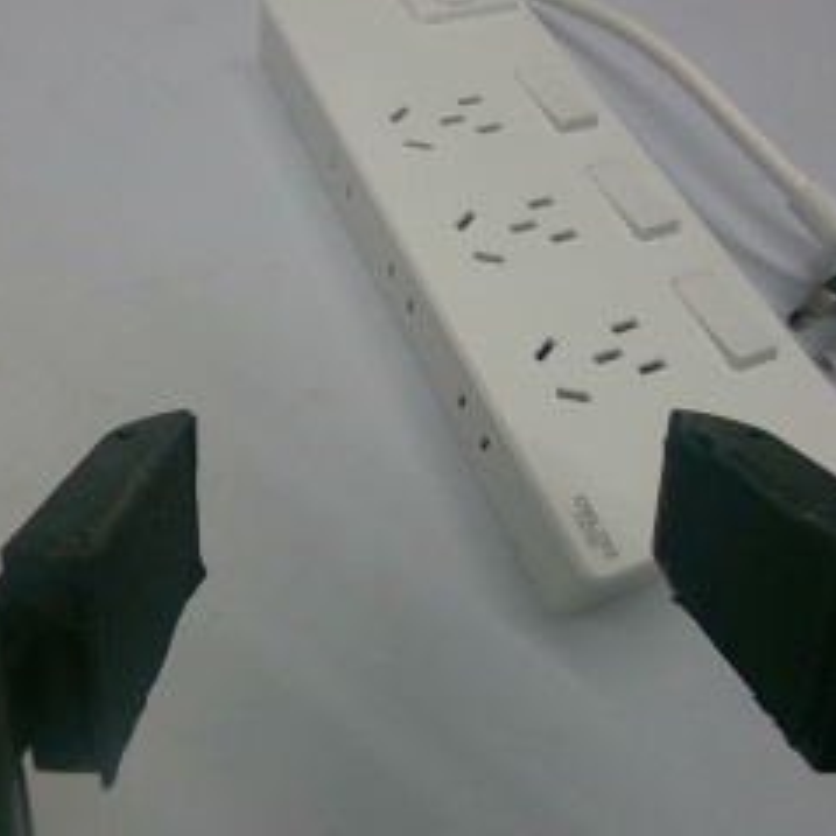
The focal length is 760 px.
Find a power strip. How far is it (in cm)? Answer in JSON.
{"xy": [585, 320], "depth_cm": 19.1}
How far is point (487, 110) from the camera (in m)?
0.226
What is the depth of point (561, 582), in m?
0.167
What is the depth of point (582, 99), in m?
0.233
